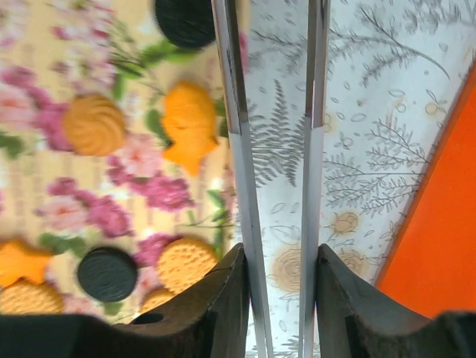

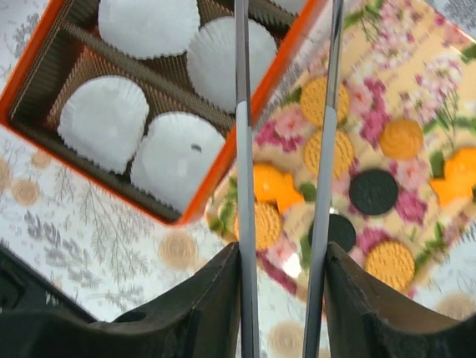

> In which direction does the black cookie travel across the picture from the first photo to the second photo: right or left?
Right.
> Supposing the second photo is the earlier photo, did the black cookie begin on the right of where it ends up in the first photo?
Yes.
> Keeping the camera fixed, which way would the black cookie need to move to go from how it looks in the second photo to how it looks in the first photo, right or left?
Left.
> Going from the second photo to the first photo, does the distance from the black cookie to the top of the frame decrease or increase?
Increase.
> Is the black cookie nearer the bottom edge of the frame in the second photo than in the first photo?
No.
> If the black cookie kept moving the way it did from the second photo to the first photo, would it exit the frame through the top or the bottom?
The bottom.
